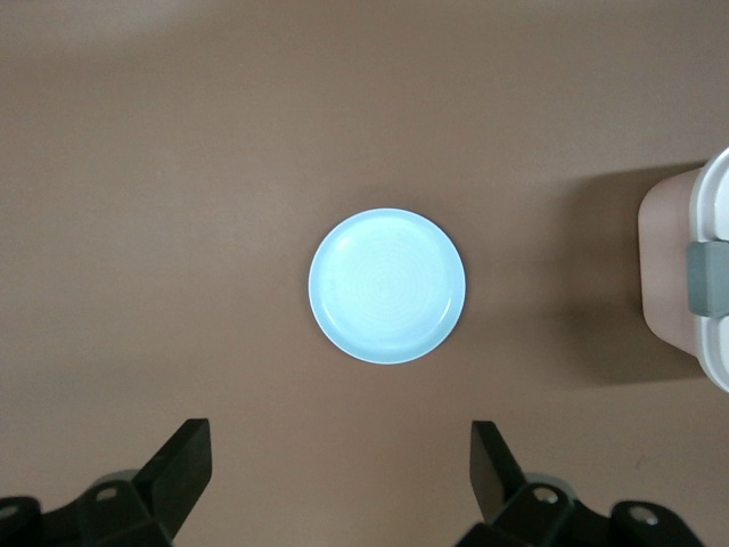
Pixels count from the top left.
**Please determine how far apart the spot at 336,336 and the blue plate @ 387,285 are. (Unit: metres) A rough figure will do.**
0.09 metres

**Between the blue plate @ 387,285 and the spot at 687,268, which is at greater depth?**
the blue plate @ 387,285

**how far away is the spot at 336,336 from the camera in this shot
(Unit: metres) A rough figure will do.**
0.54 metres

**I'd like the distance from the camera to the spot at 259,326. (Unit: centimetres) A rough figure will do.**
55 centimetres

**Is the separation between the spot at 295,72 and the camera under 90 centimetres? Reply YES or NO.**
YES

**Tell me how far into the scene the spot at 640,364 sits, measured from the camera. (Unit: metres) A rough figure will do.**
0.54 metres

